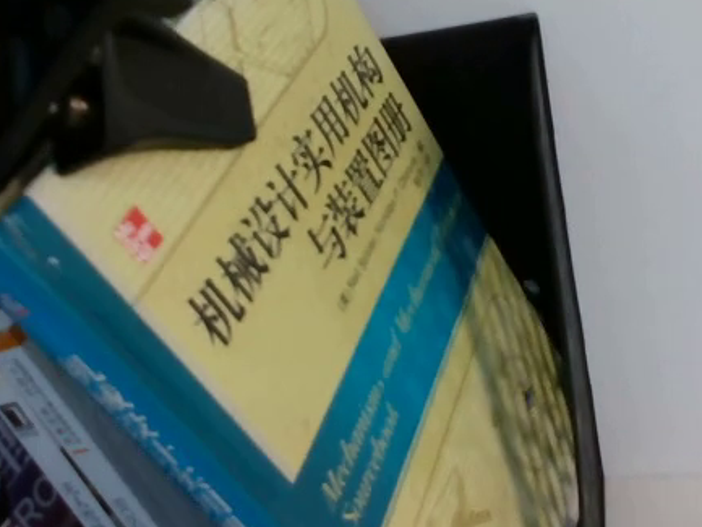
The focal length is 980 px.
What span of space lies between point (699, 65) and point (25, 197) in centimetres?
30.5

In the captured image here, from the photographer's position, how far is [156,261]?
220 mm

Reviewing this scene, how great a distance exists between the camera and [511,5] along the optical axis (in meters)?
0.41

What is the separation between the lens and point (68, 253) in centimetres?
20.0

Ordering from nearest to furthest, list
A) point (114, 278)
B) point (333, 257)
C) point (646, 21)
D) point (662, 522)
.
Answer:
1. point (114, 278)
2. point (333, 257)
3. point (646, 21)
4. point (662, 522)

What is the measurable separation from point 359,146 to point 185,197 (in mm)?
112

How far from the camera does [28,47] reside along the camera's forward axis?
0.21 metres

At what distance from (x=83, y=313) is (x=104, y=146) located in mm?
34

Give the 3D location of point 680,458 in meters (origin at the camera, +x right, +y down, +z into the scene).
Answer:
(0.183, 0.108, 0.538)

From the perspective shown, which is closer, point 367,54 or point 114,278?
point 114,278

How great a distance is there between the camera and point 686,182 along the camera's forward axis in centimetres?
43.8

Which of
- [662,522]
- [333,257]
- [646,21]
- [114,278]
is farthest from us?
[662,522]

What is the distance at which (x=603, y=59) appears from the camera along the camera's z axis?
412 millimetres

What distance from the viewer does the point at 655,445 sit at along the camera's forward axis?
0.54m

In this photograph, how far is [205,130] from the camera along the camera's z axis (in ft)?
0.76

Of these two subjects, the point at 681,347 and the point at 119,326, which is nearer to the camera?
the point at 119,326

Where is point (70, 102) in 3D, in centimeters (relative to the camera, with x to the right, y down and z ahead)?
(-5.7, -3.2, 20.5)

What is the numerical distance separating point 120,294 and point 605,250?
310 millimetres

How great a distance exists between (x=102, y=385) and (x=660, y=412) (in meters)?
0.38

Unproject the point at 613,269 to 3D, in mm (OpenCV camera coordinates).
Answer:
(128, 3, 474)

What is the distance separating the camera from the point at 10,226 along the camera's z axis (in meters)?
0.19

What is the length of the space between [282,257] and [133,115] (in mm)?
71

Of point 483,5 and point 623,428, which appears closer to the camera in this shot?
point 483,5
